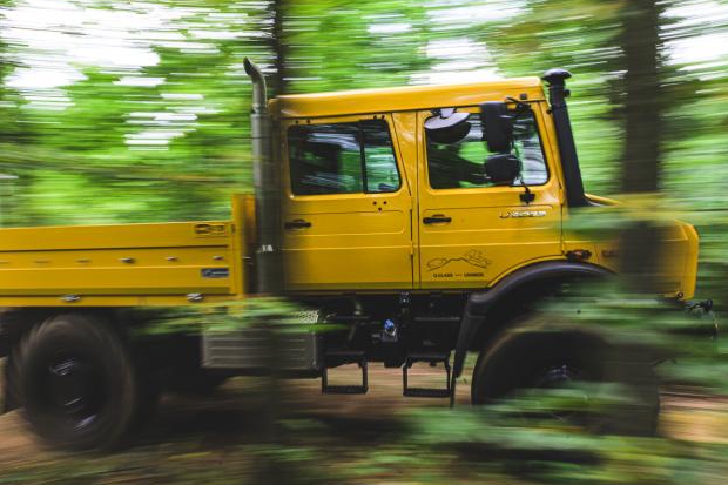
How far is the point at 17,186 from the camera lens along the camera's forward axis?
358cm

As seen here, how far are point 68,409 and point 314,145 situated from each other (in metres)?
2.67

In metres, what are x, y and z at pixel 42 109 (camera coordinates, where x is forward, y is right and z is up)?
(3.94, -2.08, 0.86)

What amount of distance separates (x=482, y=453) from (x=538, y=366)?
2.10 m

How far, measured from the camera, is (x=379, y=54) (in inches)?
173

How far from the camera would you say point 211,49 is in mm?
3296

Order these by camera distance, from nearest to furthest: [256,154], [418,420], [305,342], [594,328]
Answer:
[594,328] < [418,420] < [256,154] < [305,342]

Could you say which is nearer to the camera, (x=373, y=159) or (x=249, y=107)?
(x=249, y=107)

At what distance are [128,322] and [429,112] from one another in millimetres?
2612

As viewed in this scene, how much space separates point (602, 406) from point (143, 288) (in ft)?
11.2

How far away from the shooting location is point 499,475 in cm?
241

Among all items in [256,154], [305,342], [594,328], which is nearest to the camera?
[594,328]

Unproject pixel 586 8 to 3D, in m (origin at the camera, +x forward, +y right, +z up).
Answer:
(1.70, 0.59, 0.62)

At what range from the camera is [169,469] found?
13.2 feet

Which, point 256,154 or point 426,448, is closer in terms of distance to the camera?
point 426,448

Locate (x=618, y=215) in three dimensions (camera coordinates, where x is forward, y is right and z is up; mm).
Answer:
(1576, 634, 66)

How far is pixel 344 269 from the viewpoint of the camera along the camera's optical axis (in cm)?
438

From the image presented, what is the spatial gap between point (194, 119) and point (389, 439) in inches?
98.8

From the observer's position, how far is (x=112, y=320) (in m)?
4.46

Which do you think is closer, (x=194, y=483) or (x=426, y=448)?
(x=426, y=448)

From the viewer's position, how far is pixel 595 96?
1.81 metres

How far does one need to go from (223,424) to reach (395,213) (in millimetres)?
2410

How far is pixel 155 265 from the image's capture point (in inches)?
166
